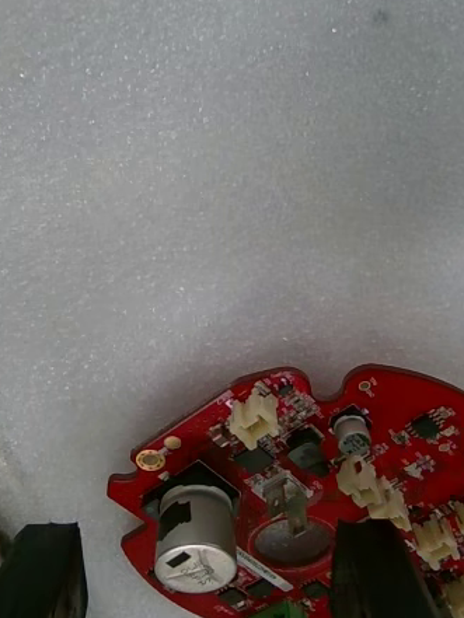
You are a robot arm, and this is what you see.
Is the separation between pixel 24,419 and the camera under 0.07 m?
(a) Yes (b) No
b
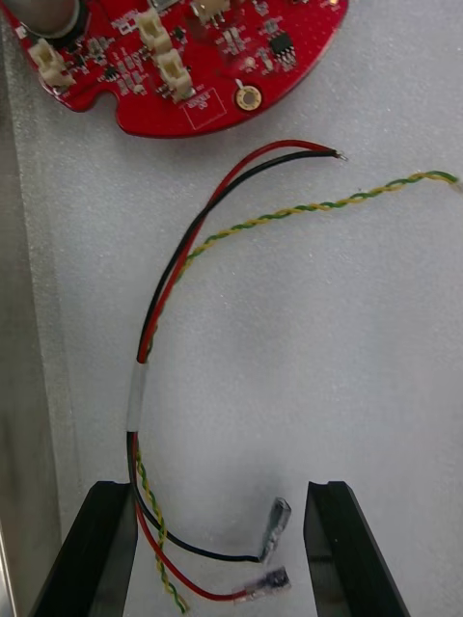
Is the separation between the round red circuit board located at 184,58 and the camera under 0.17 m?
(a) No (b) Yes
b
